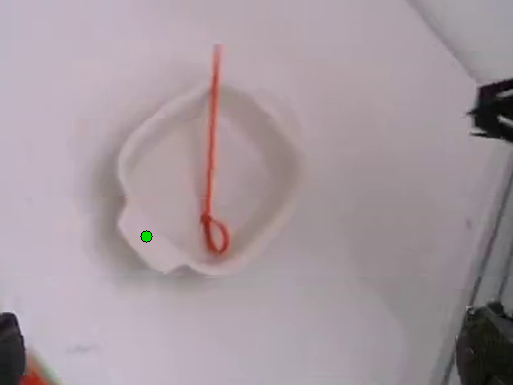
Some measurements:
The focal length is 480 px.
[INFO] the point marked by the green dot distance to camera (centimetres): 36.4
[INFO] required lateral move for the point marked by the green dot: left
